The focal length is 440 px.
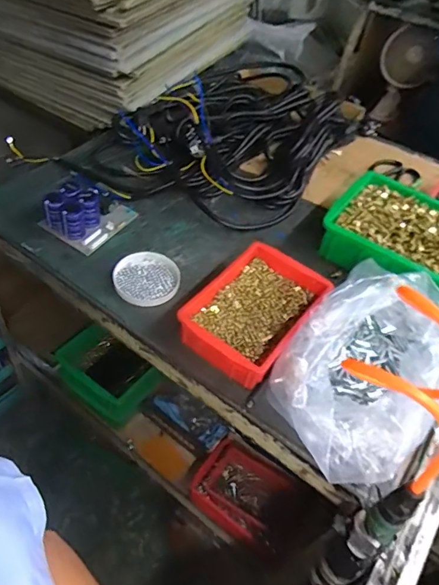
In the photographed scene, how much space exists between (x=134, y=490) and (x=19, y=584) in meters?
0.975

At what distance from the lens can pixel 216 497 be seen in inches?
33.09

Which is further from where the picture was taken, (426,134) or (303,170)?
(426,134)

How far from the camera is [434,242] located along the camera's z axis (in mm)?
743

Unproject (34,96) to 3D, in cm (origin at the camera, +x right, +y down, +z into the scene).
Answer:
(-45.6, -48.2, 105.9)

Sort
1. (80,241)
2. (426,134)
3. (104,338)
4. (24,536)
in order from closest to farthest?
(24,536) → (80,241) → (104,338) → (426,134)

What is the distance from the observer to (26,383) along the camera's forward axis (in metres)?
1.157

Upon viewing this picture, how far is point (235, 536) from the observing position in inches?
32.24

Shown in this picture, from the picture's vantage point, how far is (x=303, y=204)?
2.823 ft

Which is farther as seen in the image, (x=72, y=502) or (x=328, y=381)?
(x=72, y=502)

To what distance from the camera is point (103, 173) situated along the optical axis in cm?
82.7

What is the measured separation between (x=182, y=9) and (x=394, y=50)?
126.9cm

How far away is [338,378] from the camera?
1.991 feet

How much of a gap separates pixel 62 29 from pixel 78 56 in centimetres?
5.3

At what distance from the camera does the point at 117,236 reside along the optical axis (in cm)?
73.8

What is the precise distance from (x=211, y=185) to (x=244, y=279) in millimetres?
254

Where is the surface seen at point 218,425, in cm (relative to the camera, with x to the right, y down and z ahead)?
(-0.5, 27.7, 91.4)

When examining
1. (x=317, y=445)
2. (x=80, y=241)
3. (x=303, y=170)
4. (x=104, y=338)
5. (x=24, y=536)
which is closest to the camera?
(x=24, y=536)

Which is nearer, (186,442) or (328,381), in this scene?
(328,381)

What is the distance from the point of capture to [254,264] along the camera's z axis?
688mm

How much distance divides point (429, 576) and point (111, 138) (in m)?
1.030

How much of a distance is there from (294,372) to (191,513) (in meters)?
0.542

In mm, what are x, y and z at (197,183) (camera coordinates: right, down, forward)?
(-44, -205, 843)
